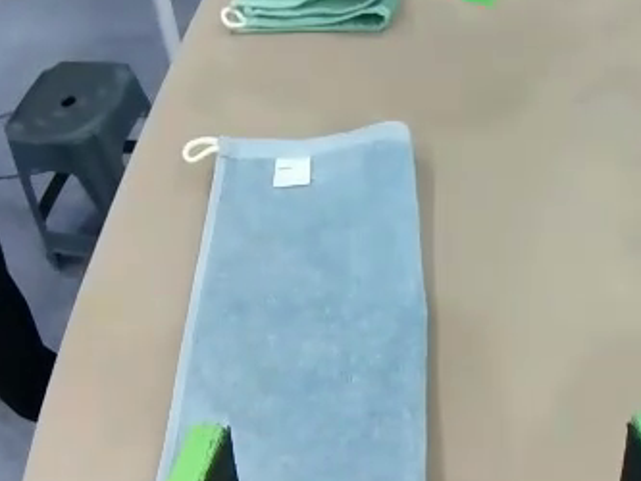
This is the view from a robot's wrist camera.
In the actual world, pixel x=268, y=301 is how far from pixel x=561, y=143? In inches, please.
About 11.7 inches
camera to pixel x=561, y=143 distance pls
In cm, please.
About 60.0 centimetres
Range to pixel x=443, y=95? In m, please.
About 0.655 metres
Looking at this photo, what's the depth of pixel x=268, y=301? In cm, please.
About 52.4 centimetres
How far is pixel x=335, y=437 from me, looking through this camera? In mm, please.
About 448 millimetres
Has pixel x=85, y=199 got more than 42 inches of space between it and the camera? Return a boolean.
True
